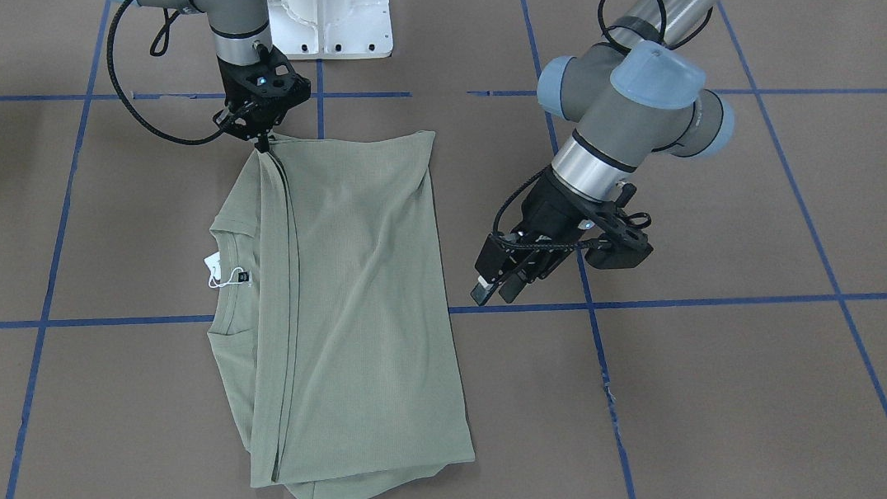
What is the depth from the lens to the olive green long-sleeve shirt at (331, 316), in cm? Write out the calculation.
Physical span ≈ 54.5 cm
Edges: (308, 135), (354, 496)
Span in pixels = √((354 − 308)² + (496 − 135)²) = 364 px
Focal length ≈ 570 px
Depth = focal length × physical span / span in pixels = 570 × 54.5 / 364 = 85.3 cm
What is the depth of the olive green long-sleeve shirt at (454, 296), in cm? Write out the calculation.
Physical span ≈ 50.7 cm
Edges: (434, 132), (474, 459)
Span in pixels = √((474 − 434)² + (459 − 132)²) = 329 px
Depth = focal length × physical span / span in pixels = 570 × 50.7 / 329 = 87.8 cm
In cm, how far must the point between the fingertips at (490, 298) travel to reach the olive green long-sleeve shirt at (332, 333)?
23.1
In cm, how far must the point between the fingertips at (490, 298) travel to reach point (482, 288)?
4.4
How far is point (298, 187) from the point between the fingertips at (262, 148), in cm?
8.4
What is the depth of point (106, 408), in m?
0.76
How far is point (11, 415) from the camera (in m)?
0.76
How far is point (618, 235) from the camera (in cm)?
55.8
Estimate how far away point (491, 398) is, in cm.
79.3
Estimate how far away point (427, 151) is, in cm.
93.4
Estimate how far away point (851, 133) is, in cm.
101.5
